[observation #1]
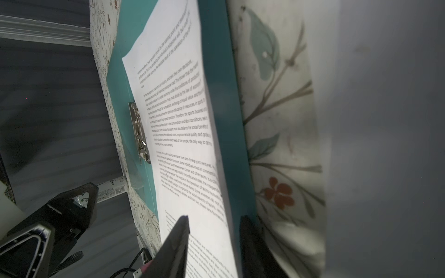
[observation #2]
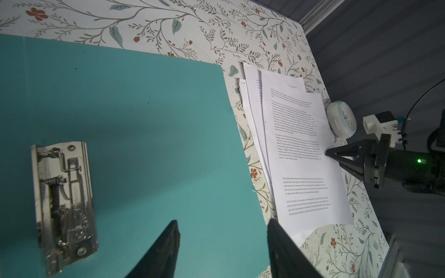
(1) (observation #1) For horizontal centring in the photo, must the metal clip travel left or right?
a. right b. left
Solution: a.
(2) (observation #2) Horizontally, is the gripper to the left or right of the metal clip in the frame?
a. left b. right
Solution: b.
